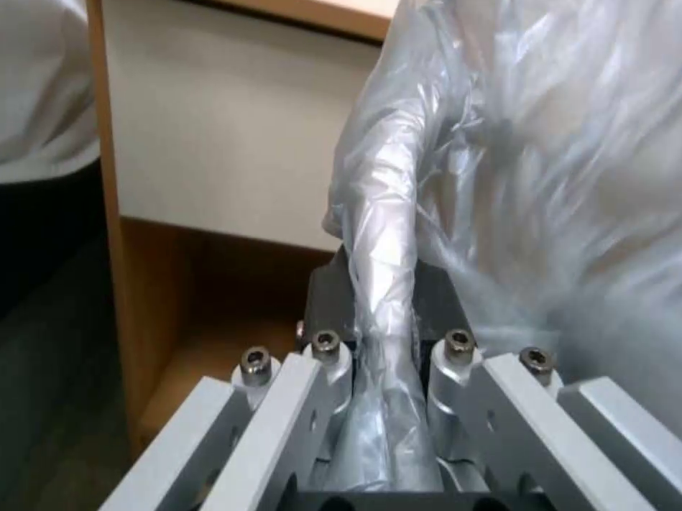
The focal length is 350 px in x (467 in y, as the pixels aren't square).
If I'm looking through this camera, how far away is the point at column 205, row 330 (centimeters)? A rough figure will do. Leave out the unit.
55
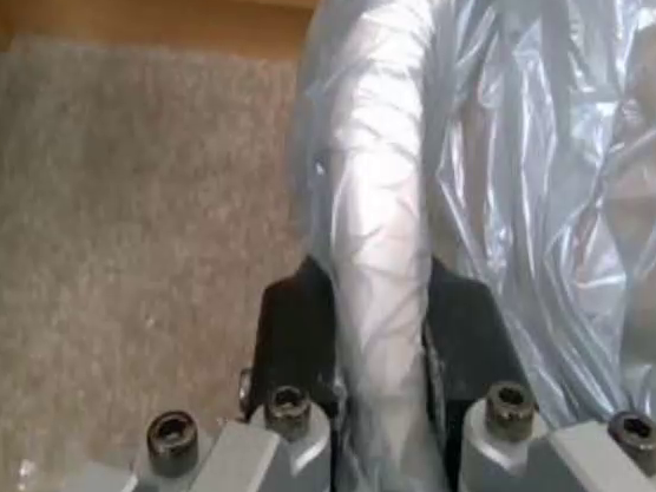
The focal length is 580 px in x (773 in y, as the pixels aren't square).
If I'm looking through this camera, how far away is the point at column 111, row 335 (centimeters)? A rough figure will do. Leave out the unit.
34
